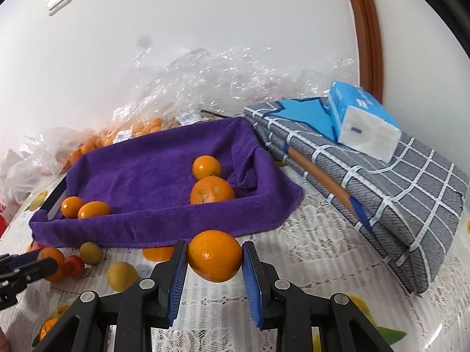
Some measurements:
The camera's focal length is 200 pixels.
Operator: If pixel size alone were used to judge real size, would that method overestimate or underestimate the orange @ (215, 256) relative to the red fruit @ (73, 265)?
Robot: overestimate
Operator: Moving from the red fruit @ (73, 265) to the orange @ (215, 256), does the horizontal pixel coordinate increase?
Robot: yes
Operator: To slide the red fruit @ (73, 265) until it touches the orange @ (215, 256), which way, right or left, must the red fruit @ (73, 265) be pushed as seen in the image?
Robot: right
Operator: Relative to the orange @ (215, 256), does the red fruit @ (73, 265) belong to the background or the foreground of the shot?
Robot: the background
